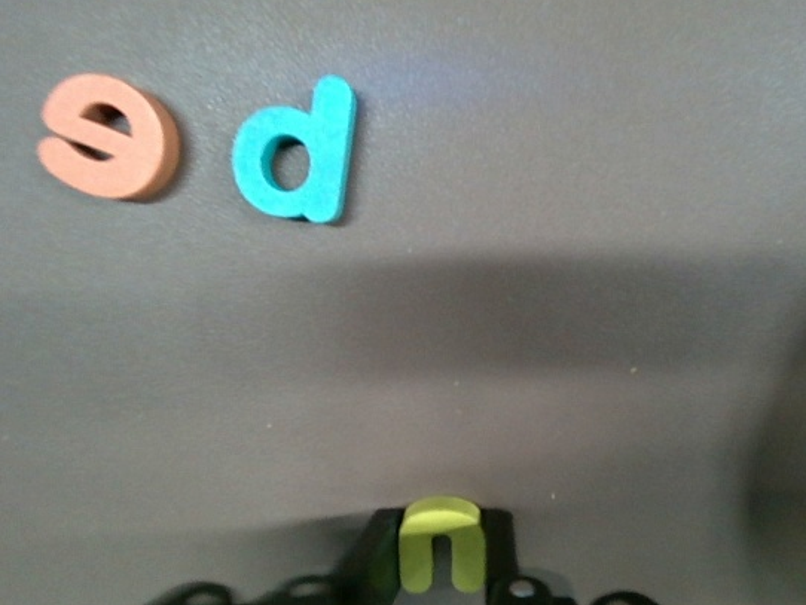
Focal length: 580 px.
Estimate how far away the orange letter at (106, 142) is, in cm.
12.7
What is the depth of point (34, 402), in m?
0.143
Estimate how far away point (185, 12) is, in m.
0.127
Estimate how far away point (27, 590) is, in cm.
15.3
